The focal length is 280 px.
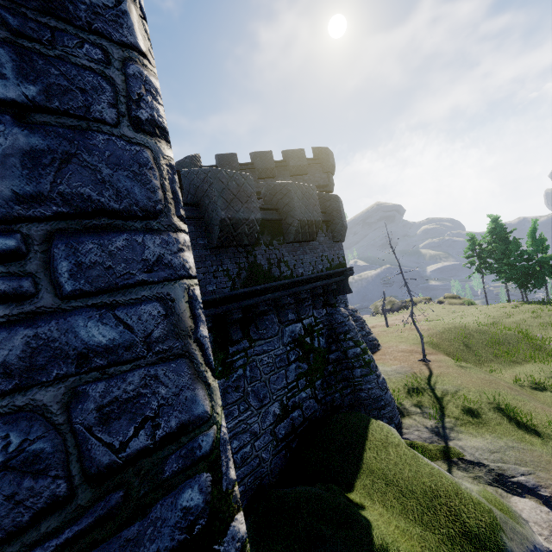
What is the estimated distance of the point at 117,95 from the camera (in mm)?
1376

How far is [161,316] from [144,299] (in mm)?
117

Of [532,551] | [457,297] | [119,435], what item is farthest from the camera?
[457,297]

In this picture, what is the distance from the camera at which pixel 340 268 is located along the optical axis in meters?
11.4

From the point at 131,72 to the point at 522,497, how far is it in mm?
12086

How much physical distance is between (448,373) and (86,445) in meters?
17.4

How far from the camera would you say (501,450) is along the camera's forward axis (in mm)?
9141

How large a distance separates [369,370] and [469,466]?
4003mm

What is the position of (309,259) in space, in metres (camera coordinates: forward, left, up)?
(10.09, -1.21, 0.61)

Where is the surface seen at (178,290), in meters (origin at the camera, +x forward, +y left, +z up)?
(1.46, 0.51, -0.08)

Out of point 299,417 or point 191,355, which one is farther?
point 299,417

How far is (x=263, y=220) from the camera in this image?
28.5ft

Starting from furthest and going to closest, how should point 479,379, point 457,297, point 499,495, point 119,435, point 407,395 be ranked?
point 457,297 → point 479,379 → point 407,395 → point 499,495 → point 119,435

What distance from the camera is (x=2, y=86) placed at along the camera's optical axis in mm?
1068

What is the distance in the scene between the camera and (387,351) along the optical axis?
1917cm

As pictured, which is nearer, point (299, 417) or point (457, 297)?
point (299, 417)

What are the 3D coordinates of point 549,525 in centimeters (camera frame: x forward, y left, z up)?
(688, -683, -623)

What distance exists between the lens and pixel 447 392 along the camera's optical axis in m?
12.7

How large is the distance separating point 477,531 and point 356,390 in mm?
5155

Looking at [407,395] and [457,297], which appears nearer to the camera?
[407,395]

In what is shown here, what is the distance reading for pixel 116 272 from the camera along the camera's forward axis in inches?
49.5

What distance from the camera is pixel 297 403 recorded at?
9.31m

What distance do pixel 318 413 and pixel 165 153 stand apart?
10.4 meters
